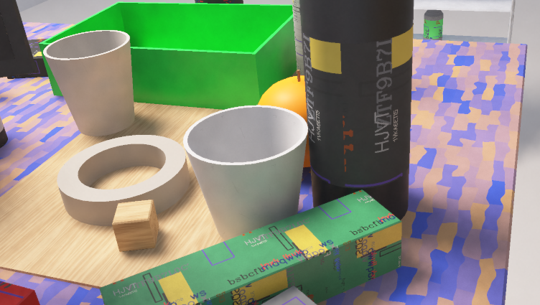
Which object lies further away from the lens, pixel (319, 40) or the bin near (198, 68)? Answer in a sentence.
Of pixel (319, 40) and the bin near (198, 68), the one sitting further away is the bin near (198, 68).

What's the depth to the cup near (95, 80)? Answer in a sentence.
The camera's distance to the cup near (95, 80) comes out to 587 millimeters.

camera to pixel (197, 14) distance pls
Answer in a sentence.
Looking through the camera, pixel (197, 14) is about 797 millimeters away.

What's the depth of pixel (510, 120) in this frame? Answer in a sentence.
Measured from the camera, pixel (510, 120) is 580 millimeters away.

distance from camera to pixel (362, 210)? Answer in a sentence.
The camera is separated from pixel (362, 210) by 407 millimeters.

